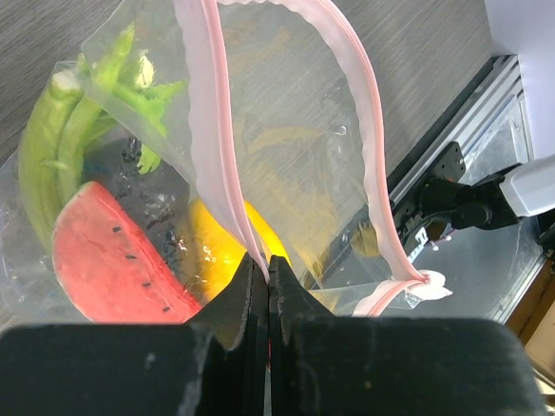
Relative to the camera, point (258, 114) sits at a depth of 16 inches.
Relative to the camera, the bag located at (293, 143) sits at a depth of 17 inches.
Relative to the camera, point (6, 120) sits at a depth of 11 inches.
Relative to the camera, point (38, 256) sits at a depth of 12 inches.
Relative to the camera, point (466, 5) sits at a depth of 22 inches.
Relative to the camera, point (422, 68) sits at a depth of 21 inches.
